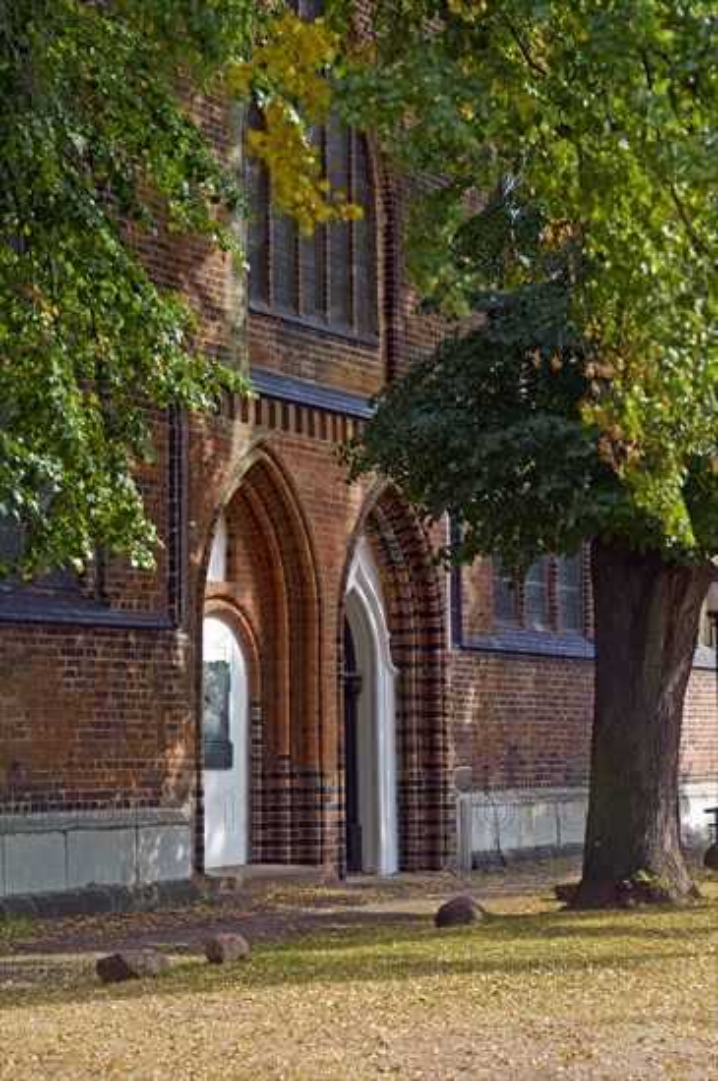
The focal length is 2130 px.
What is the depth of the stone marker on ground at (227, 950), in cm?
1375.8
